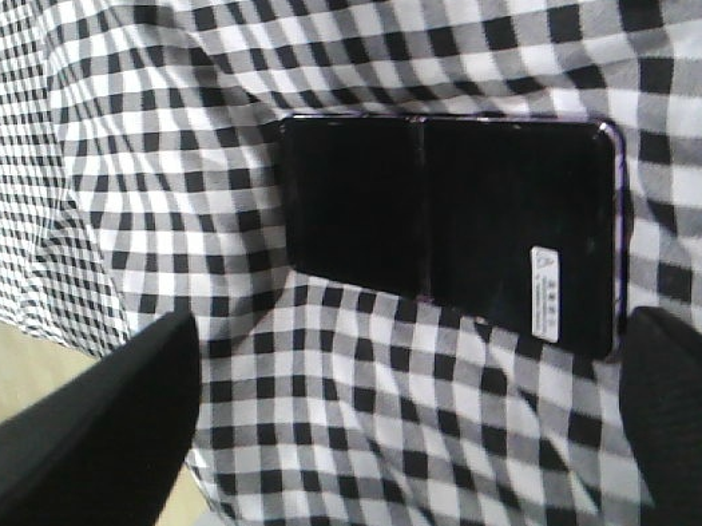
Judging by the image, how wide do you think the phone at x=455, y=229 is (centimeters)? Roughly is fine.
My estimate is 7 cm.
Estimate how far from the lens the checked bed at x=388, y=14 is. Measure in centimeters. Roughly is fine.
Approximately 22 cm.
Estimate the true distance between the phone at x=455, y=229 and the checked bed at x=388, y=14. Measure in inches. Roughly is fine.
Approximately 3 in.
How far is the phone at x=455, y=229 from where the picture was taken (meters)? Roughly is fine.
0.25 m from the camera.
